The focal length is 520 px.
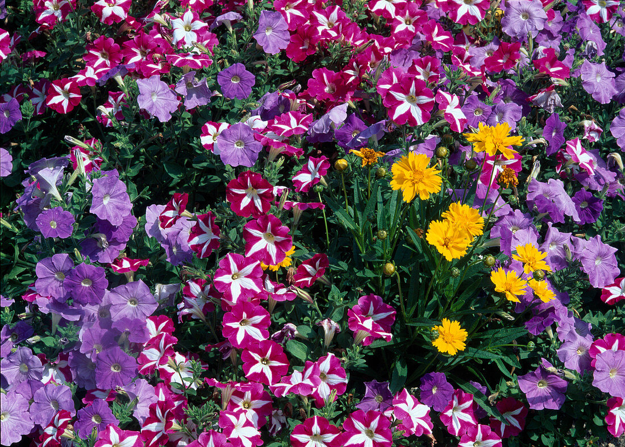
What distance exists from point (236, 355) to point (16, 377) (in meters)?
1.07

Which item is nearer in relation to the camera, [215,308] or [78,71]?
[215,308]

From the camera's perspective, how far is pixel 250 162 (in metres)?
2.66

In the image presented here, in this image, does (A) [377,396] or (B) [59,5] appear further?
(B) [59,5]

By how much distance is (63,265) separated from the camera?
2480mm

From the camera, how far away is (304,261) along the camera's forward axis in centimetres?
244

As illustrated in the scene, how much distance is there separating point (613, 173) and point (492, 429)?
5.51 feet

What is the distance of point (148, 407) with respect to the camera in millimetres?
2295

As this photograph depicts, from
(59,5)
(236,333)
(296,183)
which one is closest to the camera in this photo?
(236,333)

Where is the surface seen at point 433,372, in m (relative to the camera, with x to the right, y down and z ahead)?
(0.53, 0.65, 2.30)

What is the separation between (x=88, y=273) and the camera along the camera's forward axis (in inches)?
95.3

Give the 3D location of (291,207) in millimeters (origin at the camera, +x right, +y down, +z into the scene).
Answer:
(-106, -81, 2611)

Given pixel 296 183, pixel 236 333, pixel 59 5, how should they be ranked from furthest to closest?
pixel 59 5, pixel 296 183, pixel 236 333

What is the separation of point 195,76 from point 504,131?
1.82 meters

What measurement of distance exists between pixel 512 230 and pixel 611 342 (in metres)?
0.71

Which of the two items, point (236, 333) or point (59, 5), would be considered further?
point (59, 5)

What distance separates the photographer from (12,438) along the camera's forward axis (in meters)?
2.34

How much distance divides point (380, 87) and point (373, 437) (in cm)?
173

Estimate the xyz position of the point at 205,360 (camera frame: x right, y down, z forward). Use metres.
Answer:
(-0.54, 0.69, 2.63)

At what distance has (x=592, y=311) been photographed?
289cm

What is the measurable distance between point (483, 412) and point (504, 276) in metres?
0.77

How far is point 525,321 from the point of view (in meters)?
2.61

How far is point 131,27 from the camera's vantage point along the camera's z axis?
132 inches
